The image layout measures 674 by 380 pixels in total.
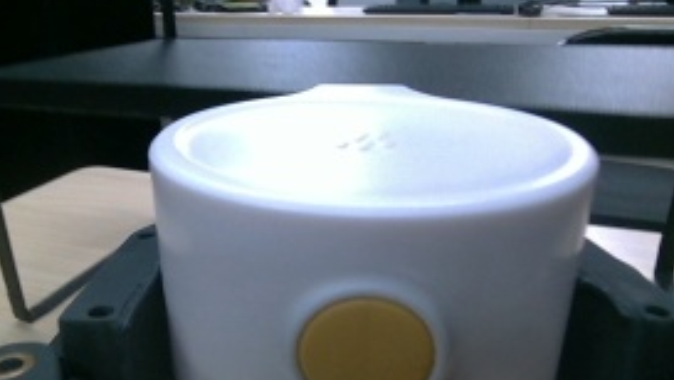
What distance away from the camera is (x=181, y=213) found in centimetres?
6.6

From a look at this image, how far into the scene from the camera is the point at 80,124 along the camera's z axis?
1.366 m

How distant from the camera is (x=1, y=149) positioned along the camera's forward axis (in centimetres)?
125.2

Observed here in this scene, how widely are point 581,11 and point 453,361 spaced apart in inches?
64.36

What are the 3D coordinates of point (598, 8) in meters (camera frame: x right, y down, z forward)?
(0.700, -0.486, 1.519)

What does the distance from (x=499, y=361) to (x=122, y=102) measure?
27.8 centimetres

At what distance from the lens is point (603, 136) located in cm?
23.0

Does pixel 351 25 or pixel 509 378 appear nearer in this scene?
pixel 509 378

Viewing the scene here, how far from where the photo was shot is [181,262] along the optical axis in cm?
6.9

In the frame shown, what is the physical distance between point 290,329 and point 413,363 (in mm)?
15

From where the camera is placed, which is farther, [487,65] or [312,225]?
[487,65]

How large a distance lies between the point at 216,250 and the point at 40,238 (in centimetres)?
50.1

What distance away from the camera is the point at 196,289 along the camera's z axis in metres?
0.068

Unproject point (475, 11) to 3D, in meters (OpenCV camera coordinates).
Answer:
(0.387, -0.504, 1.579)

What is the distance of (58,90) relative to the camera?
0.308m

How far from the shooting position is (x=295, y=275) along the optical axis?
0.198 feet

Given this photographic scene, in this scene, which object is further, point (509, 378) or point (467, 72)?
point (467, 72)

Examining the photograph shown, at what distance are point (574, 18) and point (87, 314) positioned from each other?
1.486m

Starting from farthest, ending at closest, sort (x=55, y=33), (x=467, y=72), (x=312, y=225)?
1. (x=55, y=33)
2. (x=467, y=72)
3. (x=312, y=225)

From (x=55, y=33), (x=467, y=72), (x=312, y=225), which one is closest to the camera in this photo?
(x=312, y=225)

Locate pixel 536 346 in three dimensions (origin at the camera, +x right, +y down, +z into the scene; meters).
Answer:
(0.027, 0.021, 0.072)

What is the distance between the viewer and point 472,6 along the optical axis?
1.643 meters

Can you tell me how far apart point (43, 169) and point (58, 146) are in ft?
0.225
